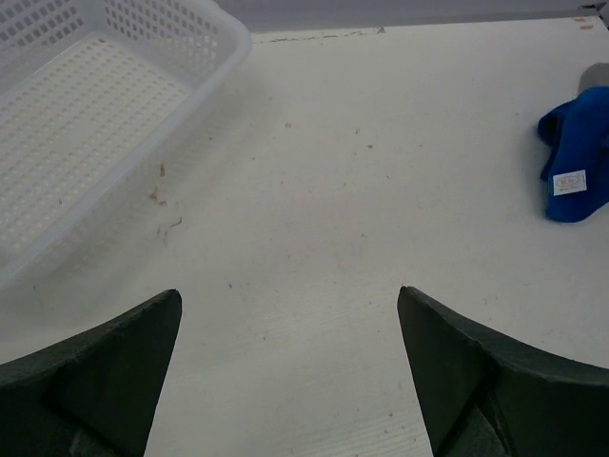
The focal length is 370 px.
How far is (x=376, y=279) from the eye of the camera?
41.2 cm

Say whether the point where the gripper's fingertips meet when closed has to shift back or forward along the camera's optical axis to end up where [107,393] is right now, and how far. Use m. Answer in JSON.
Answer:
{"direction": "back", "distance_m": 0.057}

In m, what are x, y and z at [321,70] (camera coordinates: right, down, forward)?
(0.014, -0.223, 0.513)

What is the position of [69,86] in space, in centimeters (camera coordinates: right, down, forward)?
(-28.5, -17.2, 43.4)

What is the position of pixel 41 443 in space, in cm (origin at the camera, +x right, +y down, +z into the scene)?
(-5.1, 4.0, 6.9)

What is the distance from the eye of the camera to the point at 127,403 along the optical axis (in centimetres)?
10.1

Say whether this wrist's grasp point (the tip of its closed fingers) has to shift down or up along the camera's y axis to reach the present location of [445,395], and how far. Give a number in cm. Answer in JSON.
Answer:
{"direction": "down", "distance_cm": 2.0}

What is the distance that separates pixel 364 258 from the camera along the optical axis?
419 millimetres

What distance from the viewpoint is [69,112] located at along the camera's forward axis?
0.421 metres

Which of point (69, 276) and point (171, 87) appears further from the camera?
point (171, 87)

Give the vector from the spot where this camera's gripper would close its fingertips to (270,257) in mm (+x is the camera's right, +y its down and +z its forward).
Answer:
(-35, 4, 253)

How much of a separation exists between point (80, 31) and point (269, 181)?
306 millimetres

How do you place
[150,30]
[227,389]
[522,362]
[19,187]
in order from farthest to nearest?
1. [150,30]
2. [19,187]
3. [227,389]
4. [522,362]

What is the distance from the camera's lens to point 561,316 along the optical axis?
17.10 inches

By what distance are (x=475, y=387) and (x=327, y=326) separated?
308 millimetres

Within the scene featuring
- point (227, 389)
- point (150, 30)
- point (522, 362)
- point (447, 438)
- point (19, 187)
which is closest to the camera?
point (522, 362)

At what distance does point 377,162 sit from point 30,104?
410 millimetres

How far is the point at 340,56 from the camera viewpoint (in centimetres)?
52.9

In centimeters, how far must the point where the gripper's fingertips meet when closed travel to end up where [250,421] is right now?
24.8

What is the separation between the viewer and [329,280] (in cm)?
40.3

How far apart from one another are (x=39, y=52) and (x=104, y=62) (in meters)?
0.068

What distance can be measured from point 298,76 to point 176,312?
1.428 feet

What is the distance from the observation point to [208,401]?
340 millimetres

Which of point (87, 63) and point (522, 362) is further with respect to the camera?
point (87, 63)

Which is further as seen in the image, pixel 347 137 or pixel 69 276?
pixel 347 137

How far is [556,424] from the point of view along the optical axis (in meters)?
0.057

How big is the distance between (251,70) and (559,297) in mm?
482
